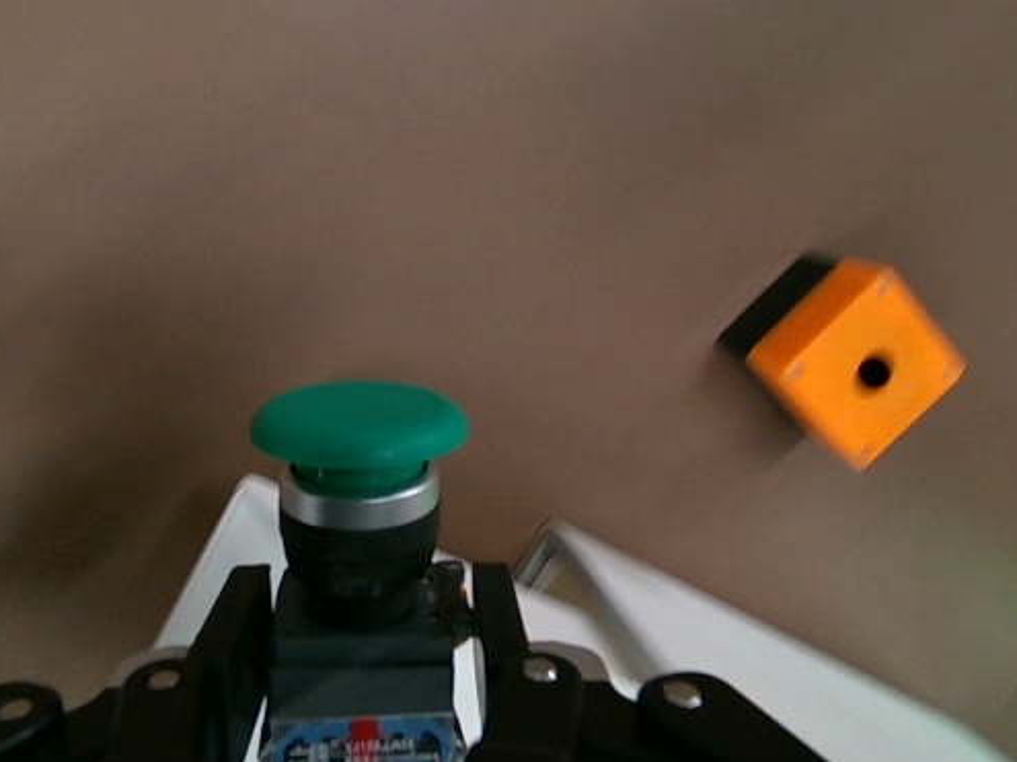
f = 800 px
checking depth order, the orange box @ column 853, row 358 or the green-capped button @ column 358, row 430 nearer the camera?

The green-capped button.

